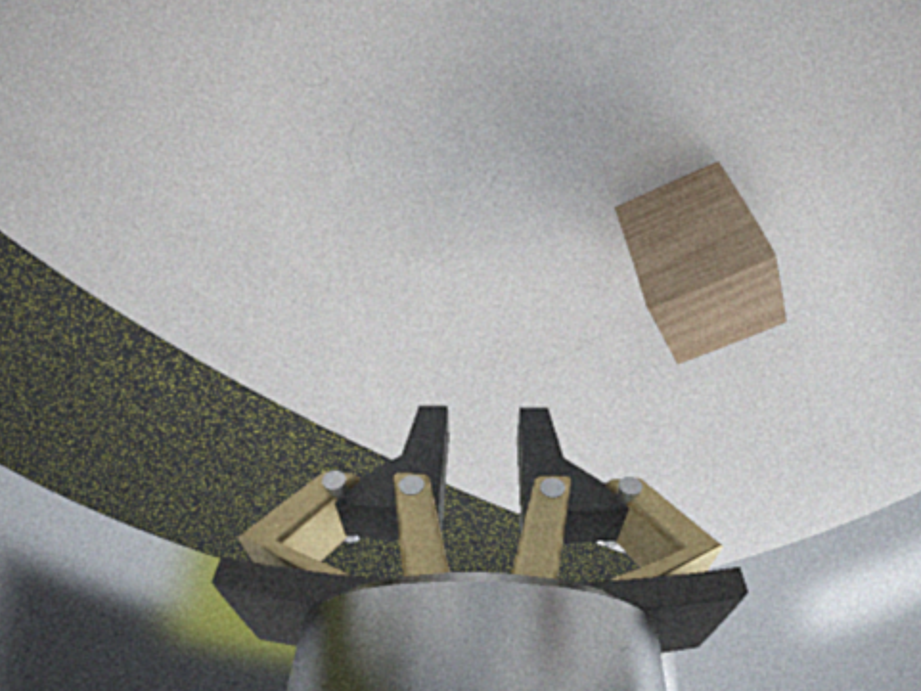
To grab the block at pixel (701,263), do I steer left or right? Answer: right
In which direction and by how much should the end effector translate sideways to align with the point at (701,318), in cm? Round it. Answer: right 6 cm
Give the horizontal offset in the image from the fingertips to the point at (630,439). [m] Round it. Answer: right 0.08 m
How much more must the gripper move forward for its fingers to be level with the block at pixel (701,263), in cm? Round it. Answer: ~2 cm
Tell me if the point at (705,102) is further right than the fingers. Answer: yep
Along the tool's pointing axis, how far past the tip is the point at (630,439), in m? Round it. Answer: ~0.10 m
